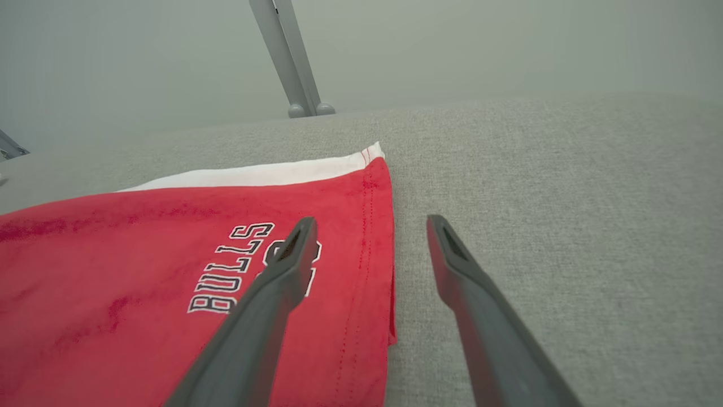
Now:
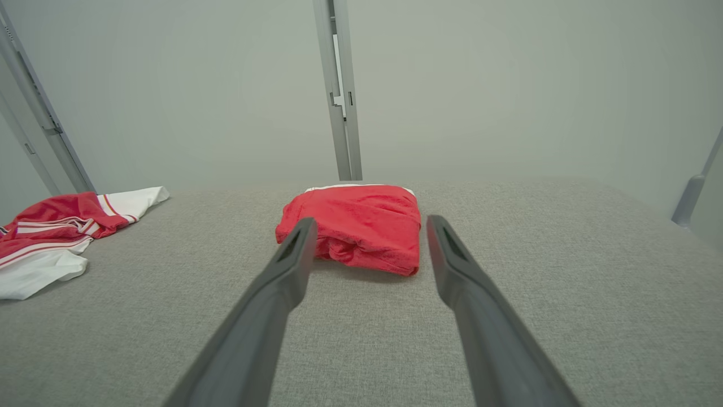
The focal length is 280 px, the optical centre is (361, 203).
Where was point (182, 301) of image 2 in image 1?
out of view
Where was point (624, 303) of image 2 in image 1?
out of view
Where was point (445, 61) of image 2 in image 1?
out of view
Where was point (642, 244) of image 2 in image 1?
out of view
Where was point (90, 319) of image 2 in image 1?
out of view
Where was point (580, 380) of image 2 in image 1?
out of view
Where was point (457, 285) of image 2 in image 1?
on the gripper
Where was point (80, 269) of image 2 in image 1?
out of view
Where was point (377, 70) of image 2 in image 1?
out of view
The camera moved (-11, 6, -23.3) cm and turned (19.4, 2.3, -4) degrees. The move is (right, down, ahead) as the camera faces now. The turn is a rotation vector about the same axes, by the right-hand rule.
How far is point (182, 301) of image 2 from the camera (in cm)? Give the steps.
Match in image 1: out of view, so can't triangulate
Estimated depth ≈ 29.3 cm
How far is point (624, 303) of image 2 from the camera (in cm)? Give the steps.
Match in image 1: out of view, so can't triangulate
Estimated depth ≈ 24.5 cm
